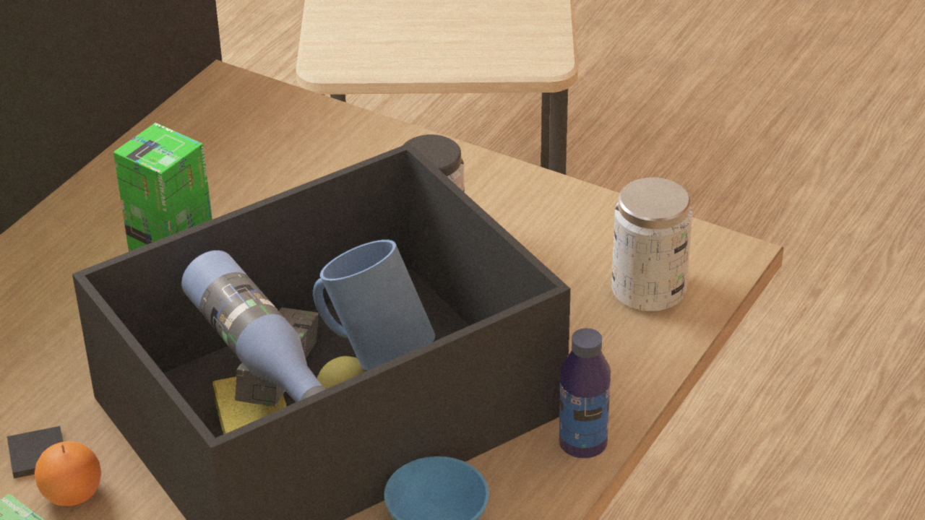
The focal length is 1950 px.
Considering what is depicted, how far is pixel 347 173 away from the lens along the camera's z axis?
2.083 metres

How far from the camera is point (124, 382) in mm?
1933

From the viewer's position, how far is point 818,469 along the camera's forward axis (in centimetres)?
297.8

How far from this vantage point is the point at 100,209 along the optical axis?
2317mm

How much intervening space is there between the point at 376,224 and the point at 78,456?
434 millimetres

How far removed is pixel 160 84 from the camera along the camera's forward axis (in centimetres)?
247.2

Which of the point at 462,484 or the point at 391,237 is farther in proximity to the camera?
the point at 391,237

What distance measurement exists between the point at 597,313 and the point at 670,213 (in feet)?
0.496

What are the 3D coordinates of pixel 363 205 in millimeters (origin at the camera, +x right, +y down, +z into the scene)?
(-107, -59, 2122)

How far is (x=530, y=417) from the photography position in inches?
78.80

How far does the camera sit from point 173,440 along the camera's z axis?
185.6 cm

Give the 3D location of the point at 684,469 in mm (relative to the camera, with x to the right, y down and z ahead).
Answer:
(340, 321, 2982)

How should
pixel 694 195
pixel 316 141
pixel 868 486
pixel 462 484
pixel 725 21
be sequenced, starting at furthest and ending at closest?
pixel 725 21 > pixel 694 195 > pixel 868 486 > pixel 316 141 > pixel 462 484

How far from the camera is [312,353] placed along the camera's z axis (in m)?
2.108

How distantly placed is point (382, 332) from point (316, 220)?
19.7cm

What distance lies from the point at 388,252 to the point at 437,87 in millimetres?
1045

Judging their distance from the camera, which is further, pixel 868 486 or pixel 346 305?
pixel 868 486
